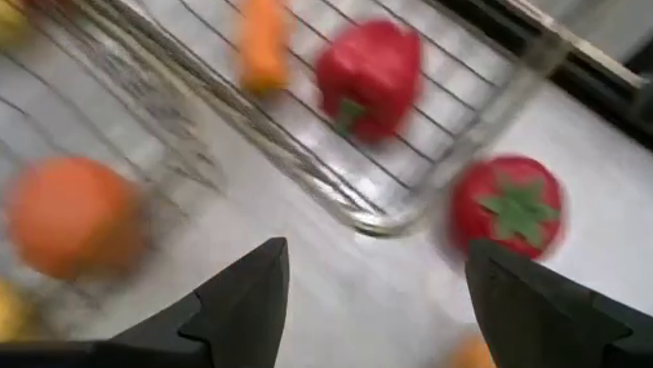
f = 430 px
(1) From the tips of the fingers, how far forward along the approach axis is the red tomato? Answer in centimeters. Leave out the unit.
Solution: 12.2
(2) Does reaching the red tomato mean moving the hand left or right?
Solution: right
